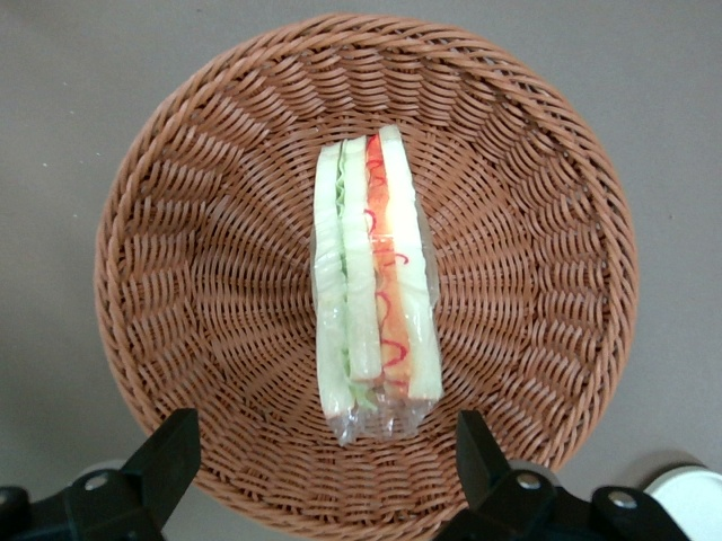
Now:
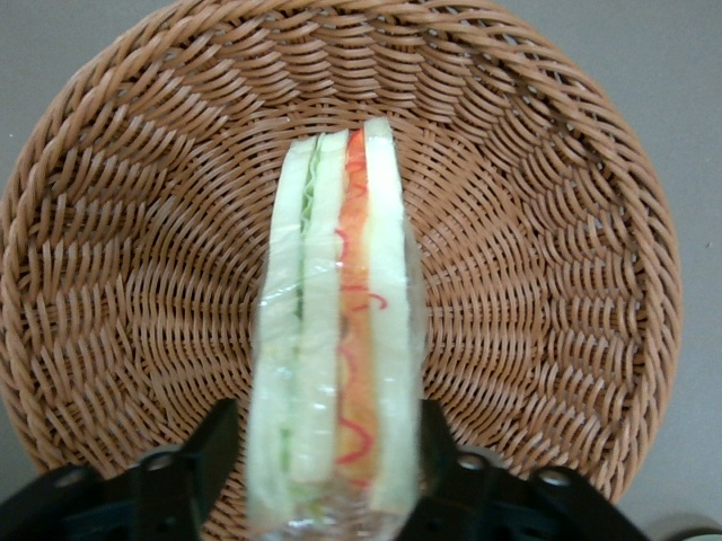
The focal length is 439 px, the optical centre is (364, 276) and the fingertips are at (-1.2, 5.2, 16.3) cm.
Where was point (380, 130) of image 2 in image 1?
[392, 134]
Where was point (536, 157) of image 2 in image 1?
[517, 150]
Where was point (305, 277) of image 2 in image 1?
[346, 245]
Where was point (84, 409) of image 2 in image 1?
[164, 367]
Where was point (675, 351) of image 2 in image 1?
[634, 299]
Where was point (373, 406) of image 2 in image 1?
[406, 328]
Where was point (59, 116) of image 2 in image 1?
[148, 136]
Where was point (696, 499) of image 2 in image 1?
[675, 437]
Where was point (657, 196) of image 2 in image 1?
[611, 176]
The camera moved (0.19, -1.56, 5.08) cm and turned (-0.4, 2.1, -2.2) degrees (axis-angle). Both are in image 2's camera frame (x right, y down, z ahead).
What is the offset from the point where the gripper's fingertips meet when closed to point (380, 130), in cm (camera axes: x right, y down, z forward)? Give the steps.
Same point in image 1: (392, 134)
Lens distortion: small
Without the rotation = (392, 134) rotated by (0.4, -2.1, 2.2) degrees = (381, 132)
Disparity in y = 132 - 130 = 2 px, too small to triangulate
Depth by eye: about 17.6 cm
Right of the camera = (x - centre x) * depth / focal length = (380 - 364) * 17.6 / 439 = 0.6 cm
Down from the camera = (y - centre y) * depth / focal length = (130 - 276) * 17.6 / 439 = -5.9 cm
From the fingertips = (right, down, depth) - fingertips = (0.6, -5.9, 17.6) - (-1.2, 5.2, 16.3) = (1.8, -11.1, 1.3) cm
Is that point where the fingertips would close? no
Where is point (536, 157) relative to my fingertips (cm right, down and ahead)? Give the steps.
Same point in image 1: (517, 150)
Lens distortion: small
Without the rotation = (517, 150) rotated by (0.4, -2.1, 2.2) degrees = (504, 154)
Disparity in x = 504 - 536 = -32 px
Pixels from centre = 504 - 364 = 140 px
Depth = (focal length * move right - pixels from centre * move ahead) / disparity = (439 * 0.19 - 140 * 5.08) / (-32) = (83.41 - 711.2) / (-32) = -627.79 / (-32) = 19.6 cm
Right of the camera = (x - centre x) * depth / focal length = (536 - 364) * 19.6 / 439 = 7.7 cm
Down from the camera = (y - centre y) * depth / focal length = (157 - 276) * 19.6 / 439 = -5.3 cm
From the fingertips = (right, down, depth) - fingertips = (7.7, -5.3, 19.6) - (-1.2, 5.2, 16.3) = (8.9, -10.5, 3.3) cm
Is that point where the fingertips would close? no
